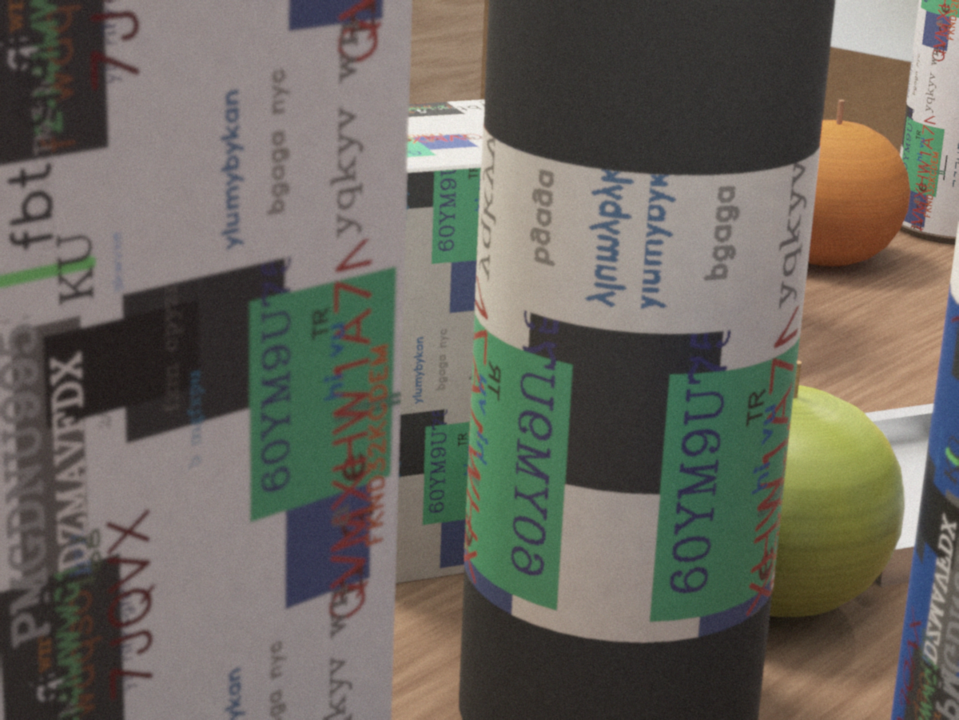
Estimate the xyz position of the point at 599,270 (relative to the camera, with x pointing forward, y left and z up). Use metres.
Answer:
(0.411, -0.026, 0.019)

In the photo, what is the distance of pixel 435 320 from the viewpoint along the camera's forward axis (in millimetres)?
522

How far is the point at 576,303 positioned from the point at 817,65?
72mm

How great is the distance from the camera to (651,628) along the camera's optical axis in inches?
17.31

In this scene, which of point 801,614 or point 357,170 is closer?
point 357,170

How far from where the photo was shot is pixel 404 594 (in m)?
0.542

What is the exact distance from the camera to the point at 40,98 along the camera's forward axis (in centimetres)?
23.6

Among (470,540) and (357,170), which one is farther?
(470,540)

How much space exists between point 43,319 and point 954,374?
16.3cm

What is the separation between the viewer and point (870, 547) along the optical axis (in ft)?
1.684

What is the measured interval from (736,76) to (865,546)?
0.543ft

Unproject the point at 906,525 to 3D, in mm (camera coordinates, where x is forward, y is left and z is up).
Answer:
(591, -131, -50)

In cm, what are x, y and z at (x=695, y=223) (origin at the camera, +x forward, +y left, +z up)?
(40.6, -4.5, 2.9)

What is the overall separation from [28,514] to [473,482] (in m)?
0.212

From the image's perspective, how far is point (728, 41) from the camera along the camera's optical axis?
1.288ft

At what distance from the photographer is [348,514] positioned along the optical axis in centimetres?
29.3

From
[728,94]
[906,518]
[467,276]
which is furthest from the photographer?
[906,518]

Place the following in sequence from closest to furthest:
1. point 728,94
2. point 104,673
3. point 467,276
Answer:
point 104,673 < point 728,94 < point 467,276

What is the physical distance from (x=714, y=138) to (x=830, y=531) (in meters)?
0.146

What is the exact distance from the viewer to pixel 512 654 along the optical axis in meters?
0.454

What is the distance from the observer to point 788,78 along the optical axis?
0.404m

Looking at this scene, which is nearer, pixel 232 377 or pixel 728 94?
pixel 232 377

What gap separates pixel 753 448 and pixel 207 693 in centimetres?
18.3
